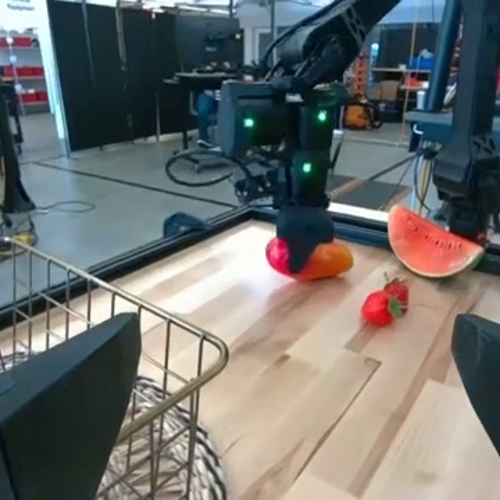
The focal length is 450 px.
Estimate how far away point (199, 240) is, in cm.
72.5
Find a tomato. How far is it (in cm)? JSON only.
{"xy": [329, 263], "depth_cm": 58.7}
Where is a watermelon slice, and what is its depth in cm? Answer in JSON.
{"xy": [435, 252], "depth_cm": 60.4}
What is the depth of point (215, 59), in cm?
473.3
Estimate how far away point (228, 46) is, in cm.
471.2
